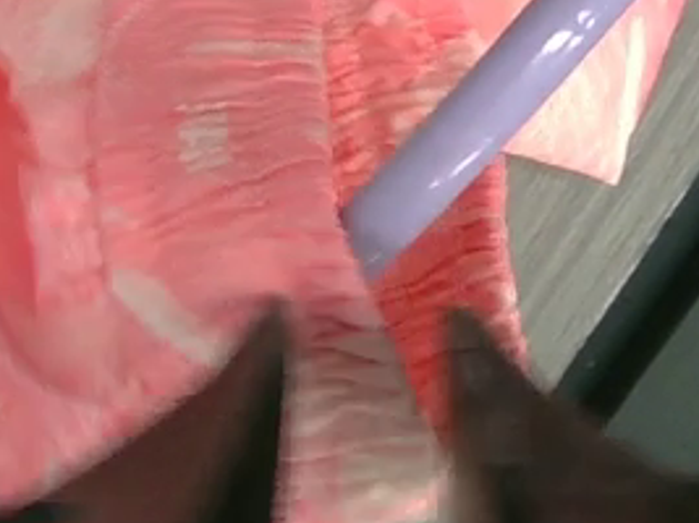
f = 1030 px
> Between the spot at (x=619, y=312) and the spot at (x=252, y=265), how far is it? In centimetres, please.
26.7 centimetres
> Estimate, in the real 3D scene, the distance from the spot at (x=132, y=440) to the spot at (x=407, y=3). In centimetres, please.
20.3 centimetres
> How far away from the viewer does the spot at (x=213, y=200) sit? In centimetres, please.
15.7 centimetres
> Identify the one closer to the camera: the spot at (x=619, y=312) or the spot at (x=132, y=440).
The spot at (x=132, y=440)
